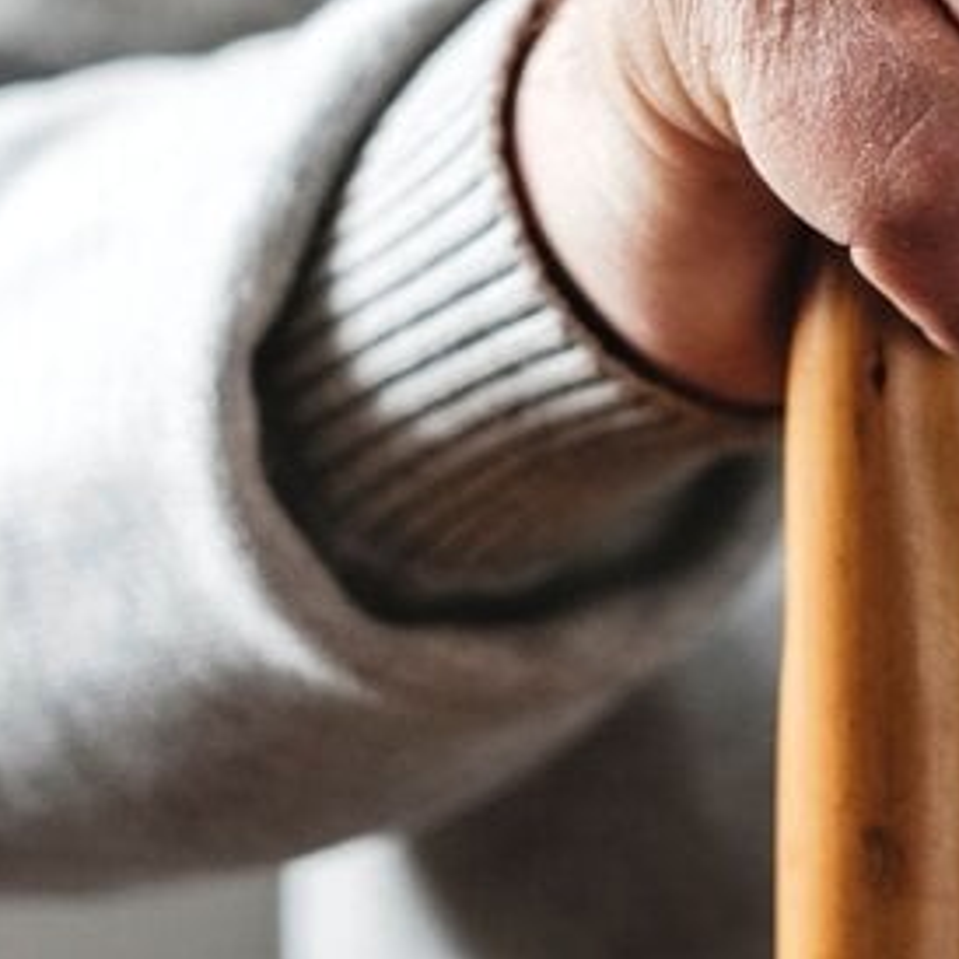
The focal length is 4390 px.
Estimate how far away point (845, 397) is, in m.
0.421
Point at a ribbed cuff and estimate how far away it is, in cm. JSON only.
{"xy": [467, 372], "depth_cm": 52.3}
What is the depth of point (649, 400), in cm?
50.7
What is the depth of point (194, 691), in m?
0.561
